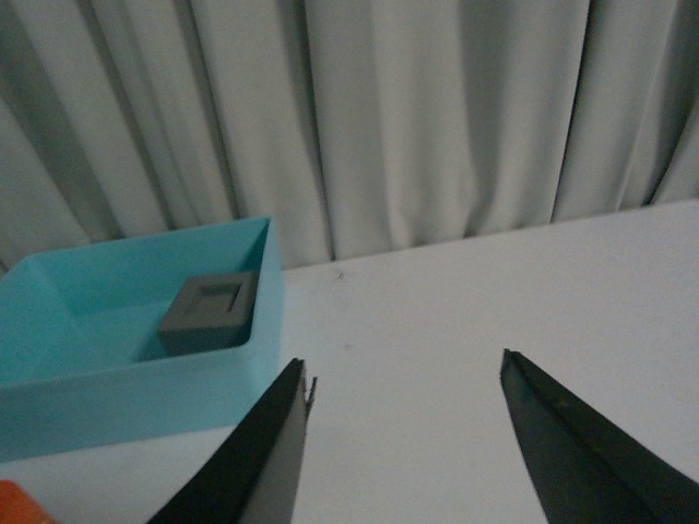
3D distance between the point at (638,472) and the point at (166,162)	54 centimeters.
camera range to the point at (656,94)	55 centimeters.
the point at (166,162) observed depth	51 centimeters.
distance camera to the point at (663,271)	53 centimeters.
